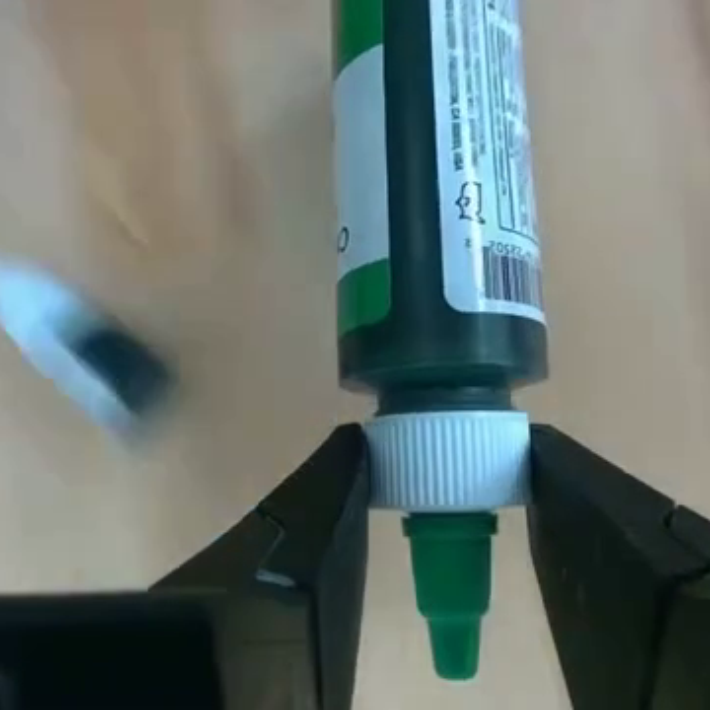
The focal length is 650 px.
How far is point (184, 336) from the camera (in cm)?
14.6
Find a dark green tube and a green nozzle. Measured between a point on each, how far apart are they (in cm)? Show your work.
Dark green tube: pixel (440, 198), depth: about 9.4 cm
Green nozzle: pixel (454, 580), depth: about 9.3 cm
Difference in the image plane: about 5.6 cm
Depth difference = 9.4 - 9.3 = 0.1 cm
Distance = sqrt(difference in the image plane^2 + depth difference^2) = sqrt(5.6^2 + 0.1^2) = 5.6 cm
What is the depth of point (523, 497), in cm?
9.6
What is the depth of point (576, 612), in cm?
8.7
